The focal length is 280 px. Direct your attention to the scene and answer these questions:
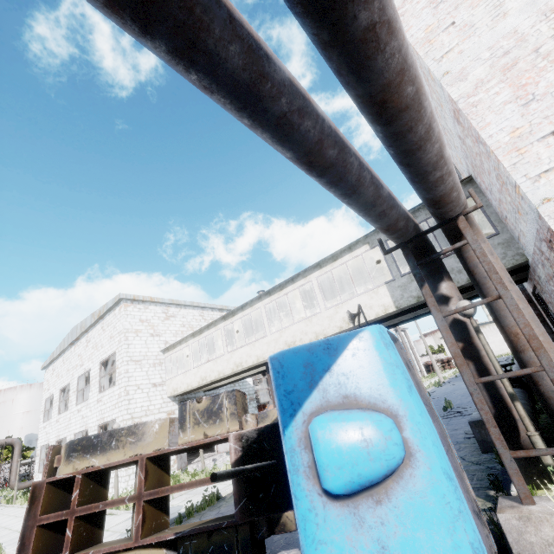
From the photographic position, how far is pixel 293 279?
12781 mm

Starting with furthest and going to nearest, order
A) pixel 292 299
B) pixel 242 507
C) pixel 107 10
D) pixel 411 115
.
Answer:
1. pixel 292 299
2. pixel 242 507
3. pixel 411 115
4. pixel 107 10

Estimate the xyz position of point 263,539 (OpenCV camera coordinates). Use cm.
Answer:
(-23, 458, 483)

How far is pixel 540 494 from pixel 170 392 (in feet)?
57.2

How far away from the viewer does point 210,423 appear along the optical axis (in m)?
5.93

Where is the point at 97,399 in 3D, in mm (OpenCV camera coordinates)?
(-12006, 8187, 18516)

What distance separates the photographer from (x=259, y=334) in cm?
3497

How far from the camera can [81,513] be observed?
544 centimetres

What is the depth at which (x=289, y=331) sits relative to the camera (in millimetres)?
12430

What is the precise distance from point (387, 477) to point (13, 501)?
35.2 m

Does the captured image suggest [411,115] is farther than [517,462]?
No

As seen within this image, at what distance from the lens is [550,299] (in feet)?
25.4

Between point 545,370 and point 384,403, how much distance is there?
246cm

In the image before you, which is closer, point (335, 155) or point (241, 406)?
point (335, 155)

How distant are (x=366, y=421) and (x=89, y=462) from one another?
645 centimetres

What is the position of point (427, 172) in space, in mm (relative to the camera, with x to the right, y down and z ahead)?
(1950, -1354, 3596)

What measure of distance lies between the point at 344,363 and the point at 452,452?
2082 mm

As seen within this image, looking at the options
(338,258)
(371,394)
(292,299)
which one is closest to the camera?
(371,394)

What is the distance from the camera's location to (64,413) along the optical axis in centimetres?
2230

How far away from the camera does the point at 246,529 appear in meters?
4.88

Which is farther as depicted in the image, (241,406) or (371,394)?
(241,406)

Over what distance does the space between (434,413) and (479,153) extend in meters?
5.63

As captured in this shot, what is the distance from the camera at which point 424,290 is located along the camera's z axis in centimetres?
501
